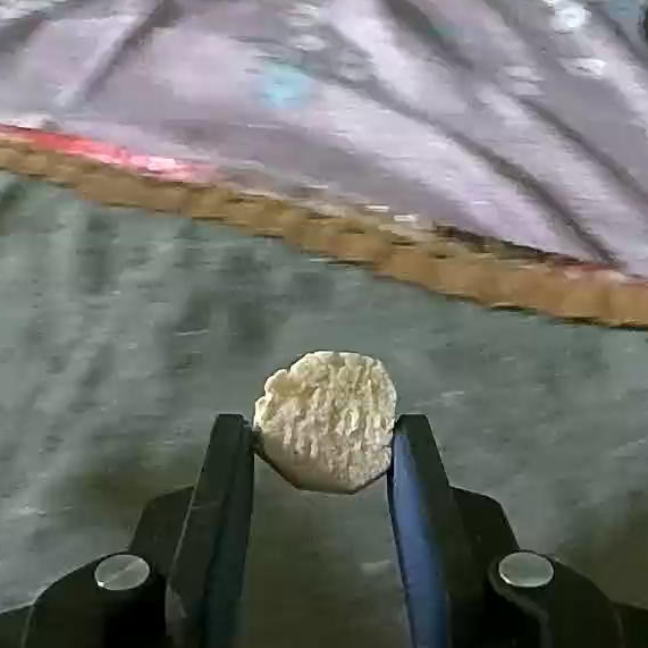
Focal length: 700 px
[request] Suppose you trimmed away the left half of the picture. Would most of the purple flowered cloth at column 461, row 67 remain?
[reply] yes
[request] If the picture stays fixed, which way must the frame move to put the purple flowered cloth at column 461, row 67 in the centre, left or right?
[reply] right
